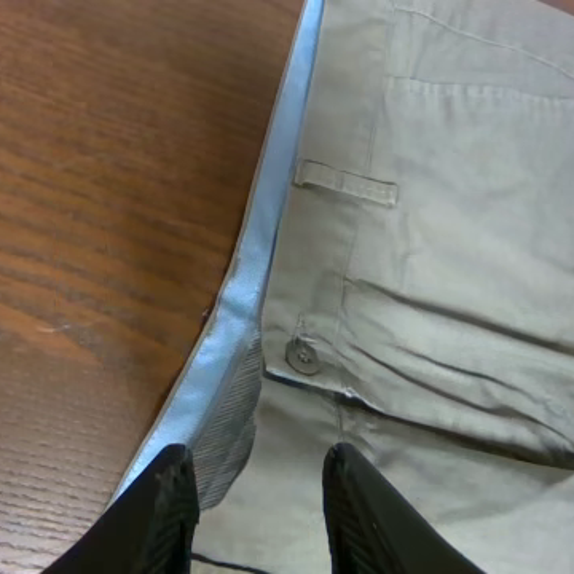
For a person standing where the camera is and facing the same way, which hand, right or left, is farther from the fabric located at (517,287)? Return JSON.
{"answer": "left"}

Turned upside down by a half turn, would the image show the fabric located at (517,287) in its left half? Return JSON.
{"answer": "yes"}

